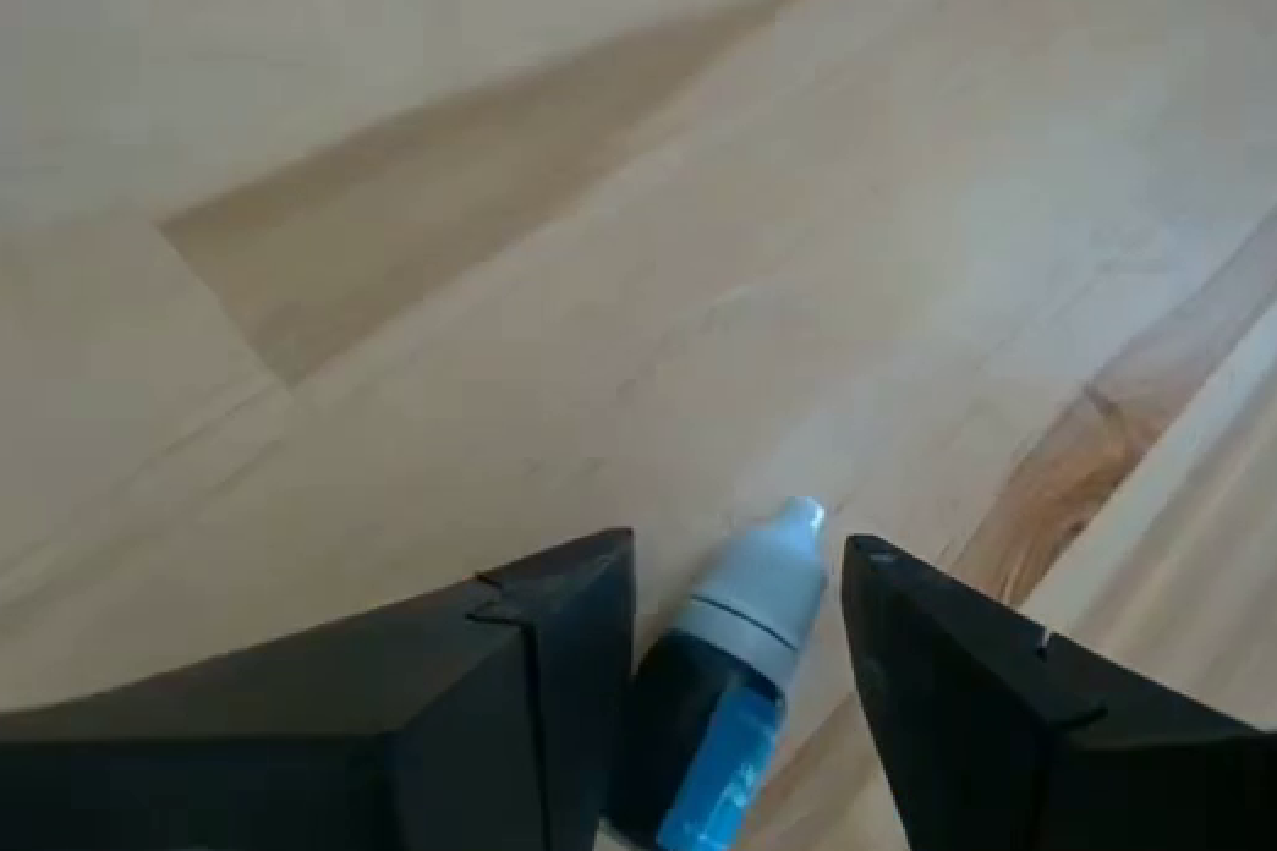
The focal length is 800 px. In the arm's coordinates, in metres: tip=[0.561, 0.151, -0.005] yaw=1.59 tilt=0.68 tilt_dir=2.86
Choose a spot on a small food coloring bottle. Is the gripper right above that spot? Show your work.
Small food coloring bottle: at (718, 685)
Where the gripper would land: (749, 562)
Gap right in the image: about -0.009 m
Gap up in the image: about -0.015 m
Image right, in the arm's axes = (cos(yaw), sin(yaw)) = (cos(1.59), sin(1.59)) = (-0.019, 1.000)
Image up, in the arm's axes = (-sin(yaw), cos(yaw)) = (-1.000, -0.019)
Move = gap right * image right + gap up * image up = -0.009 * (-0.019, 1.000) + (-0.015) * (-1.000, -0.019) = (0.015, -0.009) m
Target = tip + move = (0.561, 0.151) + (0.015, -0.009) = (0.576, 0.142) m
Length of the move = sqrt(0.015^2 + (-0.009)^2) = 0.017 m
Lined up (within 0.02 m)? 0.017 < 0.02, so yes
